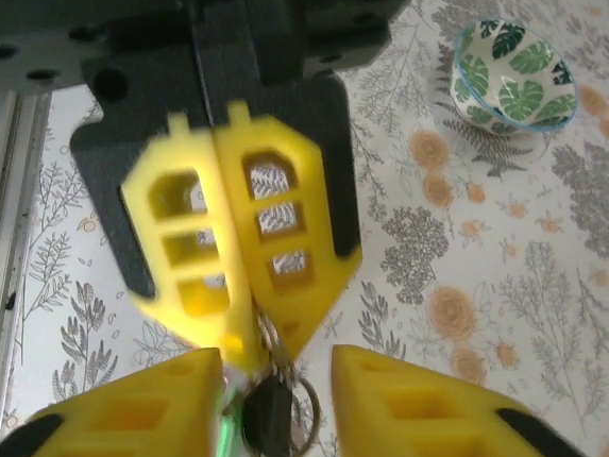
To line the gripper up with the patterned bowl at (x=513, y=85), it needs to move 24.4 cm right.
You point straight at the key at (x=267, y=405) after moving 0.2 cm left and 1.1 cm down.
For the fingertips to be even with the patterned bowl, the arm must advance 35.4 cm.
